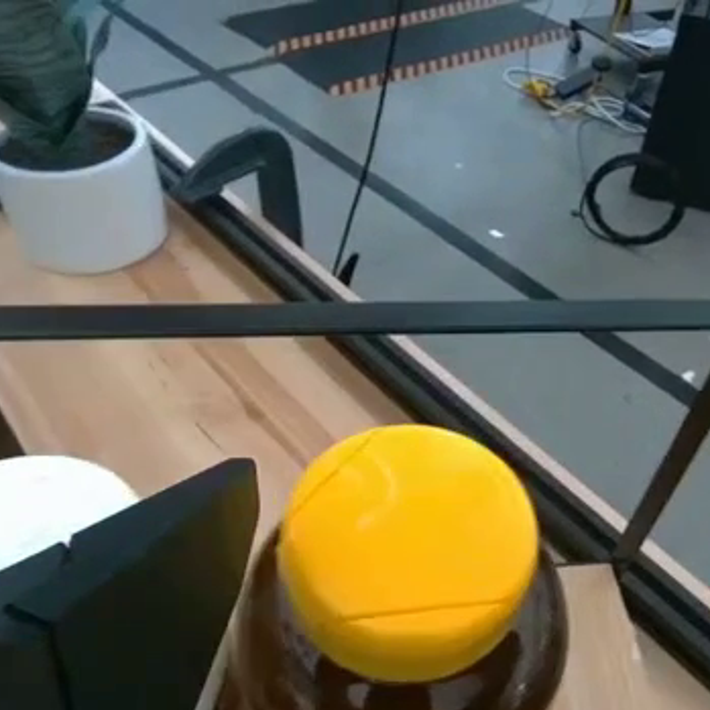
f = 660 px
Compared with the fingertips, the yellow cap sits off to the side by 0.6 inches to the left.
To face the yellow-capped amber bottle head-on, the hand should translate 0.6 inches to the left and 0.8 inches down.
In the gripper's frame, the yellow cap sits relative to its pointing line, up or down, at 0.5 inches down.
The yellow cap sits 4.6 inches from the camera.
